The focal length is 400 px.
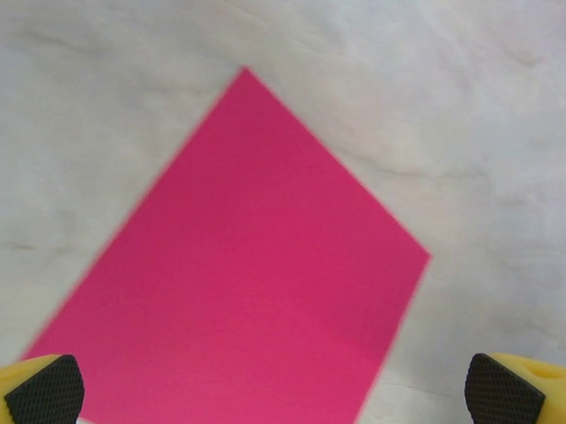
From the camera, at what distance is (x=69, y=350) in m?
0.167

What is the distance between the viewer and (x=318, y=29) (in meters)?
0.249

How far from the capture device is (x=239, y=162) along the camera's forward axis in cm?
21.6

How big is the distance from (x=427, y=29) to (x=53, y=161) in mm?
274

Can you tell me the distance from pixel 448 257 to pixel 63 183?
26.6cm

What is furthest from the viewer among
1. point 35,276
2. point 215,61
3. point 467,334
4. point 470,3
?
point 470,3

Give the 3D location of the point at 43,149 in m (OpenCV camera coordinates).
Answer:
(-0.103, -0.027, 0.166)

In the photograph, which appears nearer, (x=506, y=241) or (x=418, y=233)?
(x=418, y=233)

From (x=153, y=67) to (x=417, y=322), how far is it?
237mm

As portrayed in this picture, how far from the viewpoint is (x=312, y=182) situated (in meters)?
0.241

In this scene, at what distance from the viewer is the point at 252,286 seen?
0.216 metres

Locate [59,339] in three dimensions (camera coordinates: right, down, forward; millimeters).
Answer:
(-97, 55, 165)

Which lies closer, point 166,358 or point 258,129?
point 166,358

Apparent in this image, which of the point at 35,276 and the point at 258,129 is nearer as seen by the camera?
the point at 35,276

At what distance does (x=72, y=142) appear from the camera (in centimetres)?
17.3

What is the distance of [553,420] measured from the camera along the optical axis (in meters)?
0.067

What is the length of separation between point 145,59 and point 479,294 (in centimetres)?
29.9

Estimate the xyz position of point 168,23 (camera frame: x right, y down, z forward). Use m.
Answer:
(-0.058, -0.095, 0.199)

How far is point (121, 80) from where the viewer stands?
185 millimetres

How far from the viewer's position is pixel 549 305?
0.382 meters

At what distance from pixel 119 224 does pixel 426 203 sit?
21.5 cm

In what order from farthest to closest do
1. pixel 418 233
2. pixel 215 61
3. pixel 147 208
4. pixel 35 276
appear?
pixel 418 233
pixel 215 61
pixel 147 208
pixel 35 276

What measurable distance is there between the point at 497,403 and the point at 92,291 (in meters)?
0.159
